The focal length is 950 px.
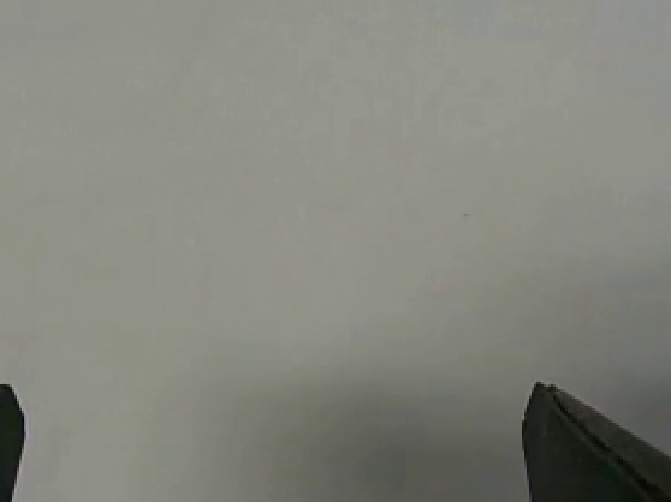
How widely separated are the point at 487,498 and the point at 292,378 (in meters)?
0.06

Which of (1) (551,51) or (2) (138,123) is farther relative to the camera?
(2) (138,123)

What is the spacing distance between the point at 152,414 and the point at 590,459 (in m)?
0.15

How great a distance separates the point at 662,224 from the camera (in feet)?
0.70

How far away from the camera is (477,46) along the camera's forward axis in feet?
0.72

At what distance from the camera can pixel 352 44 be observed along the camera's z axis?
8.96 inches

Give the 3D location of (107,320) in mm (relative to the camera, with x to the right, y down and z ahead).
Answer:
(-61, 19, 248)

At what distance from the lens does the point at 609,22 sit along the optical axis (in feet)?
0.70

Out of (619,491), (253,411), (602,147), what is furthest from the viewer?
(253,411)

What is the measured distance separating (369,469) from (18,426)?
108mm

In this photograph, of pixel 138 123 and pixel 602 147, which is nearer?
pixel 602 147

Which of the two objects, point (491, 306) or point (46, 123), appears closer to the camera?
point (491, 306)

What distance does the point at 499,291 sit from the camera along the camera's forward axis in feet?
0.73

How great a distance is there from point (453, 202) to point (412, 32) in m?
0.04

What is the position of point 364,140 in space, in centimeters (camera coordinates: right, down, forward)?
(0.7, -2.6, 22.8)

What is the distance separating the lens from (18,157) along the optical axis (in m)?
0.25

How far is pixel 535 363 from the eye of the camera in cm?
22.3

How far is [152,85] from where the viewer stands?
240 mm

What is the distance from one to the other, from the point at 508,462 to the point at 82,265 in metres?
0.12

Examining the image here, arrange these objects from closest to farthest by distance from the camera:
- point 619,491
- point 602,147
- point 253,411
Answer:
point 619,491 < point 602,147 < point 253,411

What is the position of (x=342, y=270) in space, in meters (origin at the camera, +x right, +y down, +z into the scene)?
(0.002, 0.005, 0.232)

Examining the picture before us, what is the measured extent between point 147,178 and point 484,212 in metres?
0.09

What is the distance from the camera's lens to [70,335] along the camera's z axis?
0.25m
